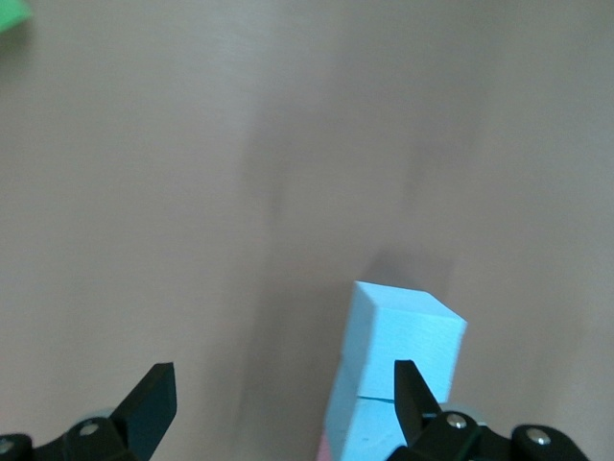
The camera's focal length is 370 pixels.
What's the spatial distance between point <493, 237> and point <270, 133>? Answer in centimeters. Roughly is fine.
Around 19 cm
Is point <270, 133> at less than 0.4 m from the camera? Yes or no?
Yes
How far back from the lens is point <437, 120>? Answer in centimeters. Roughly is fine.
Around 27 cm
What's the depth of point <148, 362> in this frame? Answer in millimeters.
Around 278 mm
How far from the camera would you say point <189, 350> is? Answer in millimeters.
Around 279 mm
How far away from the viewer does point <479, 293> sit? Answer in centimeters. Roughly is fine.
Around 30 cm
